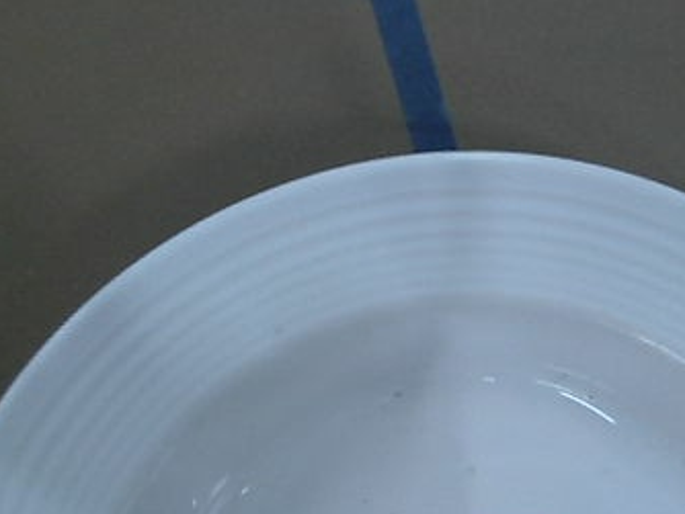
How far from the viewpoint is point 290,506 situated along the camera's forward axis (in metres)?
0.200

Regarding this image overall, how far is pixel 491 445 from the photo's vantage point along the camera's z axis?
7.78 inches

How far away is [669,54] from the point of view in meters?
0.200

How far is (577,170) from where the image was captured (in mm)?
171

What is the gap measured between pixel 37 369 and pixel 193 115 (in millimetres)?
63

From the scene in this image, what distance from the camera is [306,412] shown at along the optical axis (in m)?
0.195

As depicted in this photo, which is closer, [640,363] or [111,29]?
[640,363]

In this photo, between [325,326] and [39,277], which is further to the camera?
[39,277]

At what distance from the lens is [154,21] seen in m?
0.207

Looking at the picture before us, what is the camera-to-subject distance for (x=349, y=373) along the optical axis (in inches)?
7.58

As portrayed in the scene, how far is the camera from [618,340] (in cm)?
18.3

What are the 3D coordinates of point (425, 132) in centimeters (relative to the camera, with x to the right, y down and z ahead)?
(1.8, -2.7, 20.5)

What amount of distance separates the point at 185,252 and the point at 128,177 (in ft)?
0.135

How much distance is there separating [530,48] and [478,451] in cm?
8.7

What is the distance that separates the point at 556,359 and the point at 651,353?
0.019m

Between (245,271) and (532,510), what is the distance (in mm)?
79

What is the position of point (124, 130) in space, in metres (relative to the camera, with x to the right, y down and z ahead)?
(-0.046, -0.027, 0.209)

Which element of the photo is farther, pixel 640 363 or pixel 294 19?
pixel 294 19

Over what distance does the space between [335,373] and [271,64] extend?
0.068 metres

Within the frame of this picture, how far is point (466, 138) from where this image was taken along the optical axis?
205 mm

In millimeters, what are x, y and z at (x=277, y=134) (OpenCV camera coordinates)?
(-14, -27, 207)
